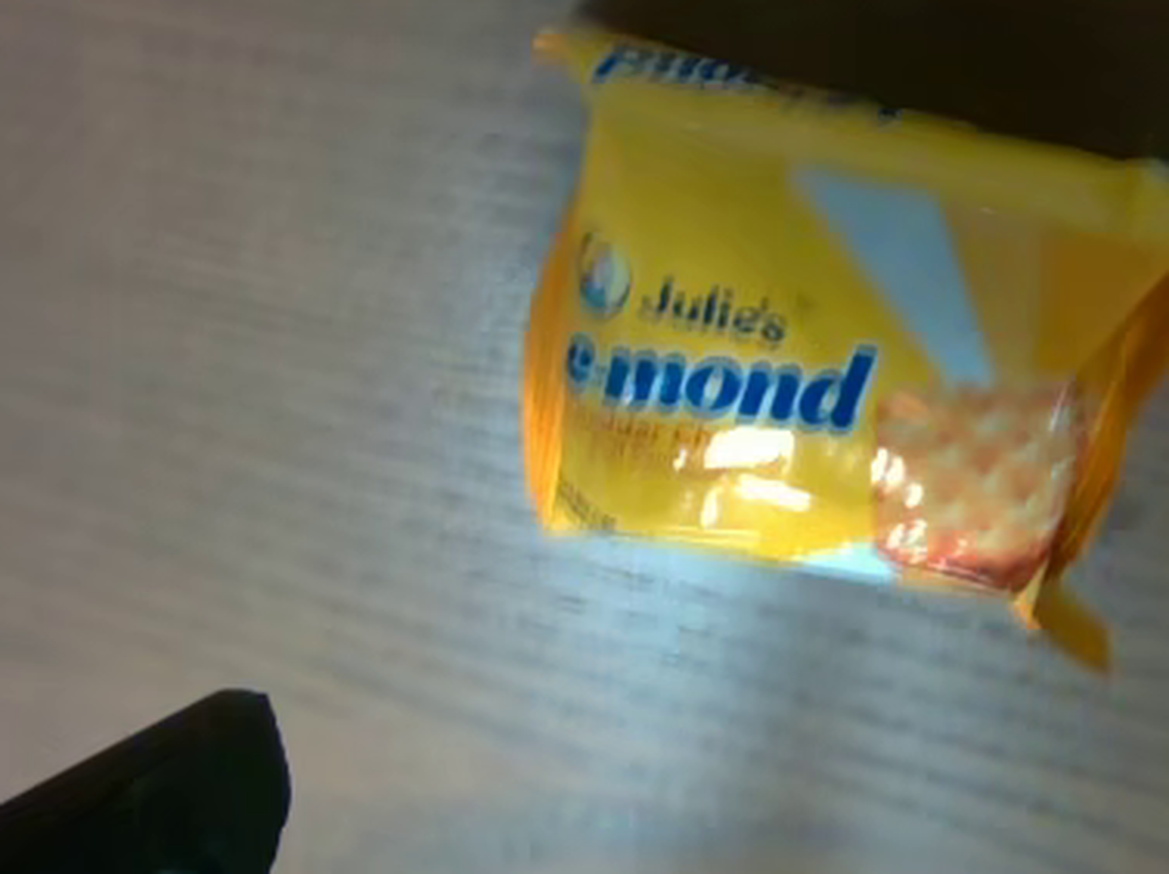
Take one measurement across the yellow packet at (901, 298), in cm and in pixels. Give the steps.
Real size ≈ 4.7 cm
Opposite edges: (861, 578), (927, 118)
Apparent size = √((927 - 861)² + (578 - 118)²) = 465 px
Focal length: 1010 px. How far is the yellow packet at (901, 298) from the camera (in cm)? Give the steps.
Distance = focal length · real size / apparent size = 1010 · 4.7 / 465 = 10.2 cm
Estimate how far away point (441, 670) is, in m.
0.162
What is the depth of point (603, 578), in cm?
14.8
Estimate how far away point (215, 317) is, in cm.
14.1
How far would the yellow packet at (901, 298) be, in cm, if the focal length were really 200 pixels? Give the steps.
Distance = focal length · real size / apparent size = 200 · 4.7 / 465 = 2.0 cm
